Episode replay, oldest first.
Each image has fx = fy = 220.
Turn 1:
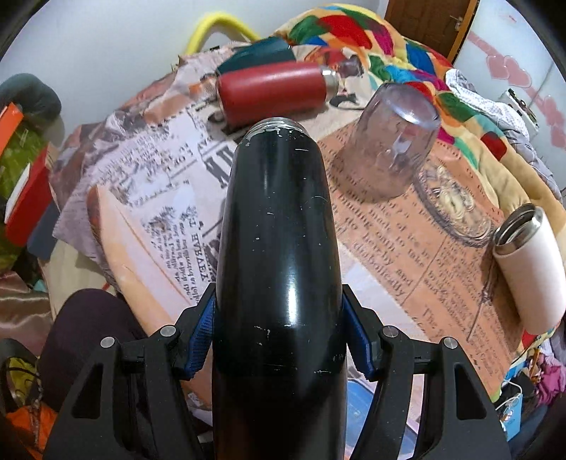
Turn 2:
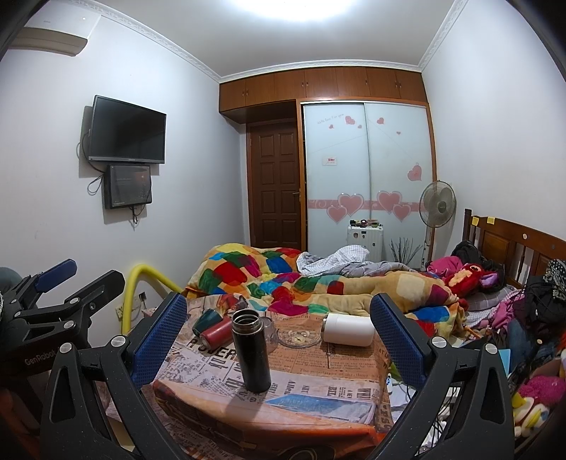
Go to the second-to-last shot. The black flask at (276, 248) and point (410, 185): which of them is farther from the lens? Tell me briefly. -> Point (410, 185) sits farther back.
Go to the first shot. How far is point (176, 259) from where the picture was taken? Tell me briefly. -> 16.0 cm from the camera.
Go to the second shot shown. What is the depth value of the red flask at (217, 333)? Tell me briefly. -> Depth: 55.4 cm.
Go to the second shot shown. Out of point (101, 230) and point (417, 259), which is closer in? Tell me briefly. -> Point (101, 230) is closest.
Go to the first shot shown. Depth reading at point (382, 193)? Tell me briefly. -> The camera is 17.6 cm from point (382, 193).
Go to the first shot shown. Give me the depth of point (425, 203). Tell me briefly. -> 17.4 cm from the camera.
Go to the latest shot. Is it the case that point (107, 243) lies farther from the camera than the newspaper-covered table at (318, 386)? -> yes
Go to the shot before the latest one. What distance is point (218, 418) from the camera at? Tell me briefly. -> Approximately 6.5 cm.
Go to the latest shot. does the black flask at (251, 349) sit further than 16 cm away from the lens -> yes
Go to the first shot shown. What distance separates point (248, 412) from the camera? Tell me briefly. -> That's 6.0 cm.
